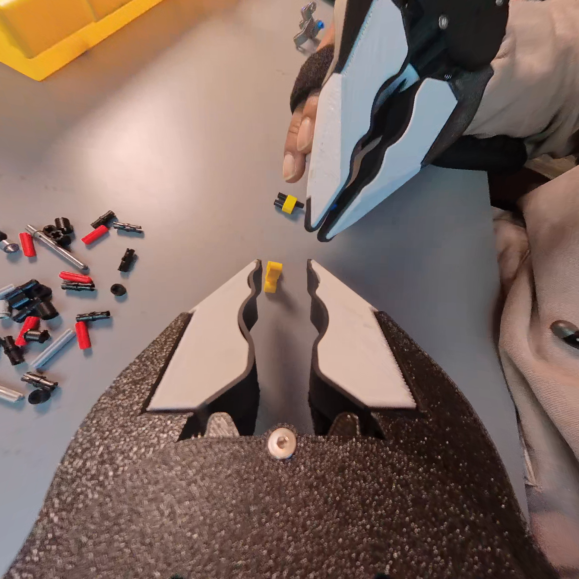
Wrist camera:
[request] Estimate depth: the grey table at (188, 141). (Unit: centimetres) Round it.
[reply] 20
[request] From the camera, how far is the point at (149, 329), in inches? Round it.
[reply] 6
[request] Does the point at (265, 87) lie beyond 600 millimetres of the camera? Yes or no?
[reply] No
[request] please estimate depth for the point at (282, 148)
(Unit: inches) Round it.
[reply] 9
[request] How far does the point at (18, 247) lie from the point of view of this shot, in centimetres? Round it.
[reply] 15
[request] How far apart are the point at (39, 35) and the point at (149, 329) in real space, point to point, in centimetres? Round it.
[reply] 21
